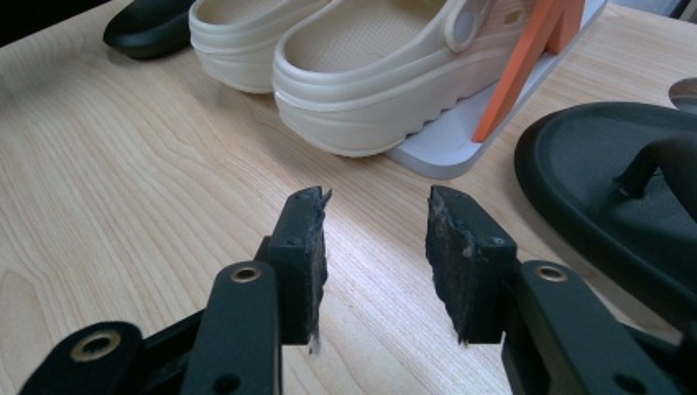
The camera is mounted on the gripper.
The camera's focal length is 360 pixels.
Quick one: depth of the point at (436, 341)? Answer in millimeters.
160 mm

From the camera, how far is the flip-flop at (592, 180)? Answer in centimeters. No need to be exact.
18 cm

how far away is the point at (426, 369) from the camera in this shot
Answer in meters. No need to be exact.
0.15 m

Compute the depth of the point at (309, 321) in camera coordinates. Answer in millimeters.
78 mm

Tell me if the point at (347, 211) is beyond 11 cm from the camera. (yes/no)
yes

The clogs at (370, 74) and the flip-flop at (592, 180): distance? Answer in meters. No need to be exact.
0.12 m

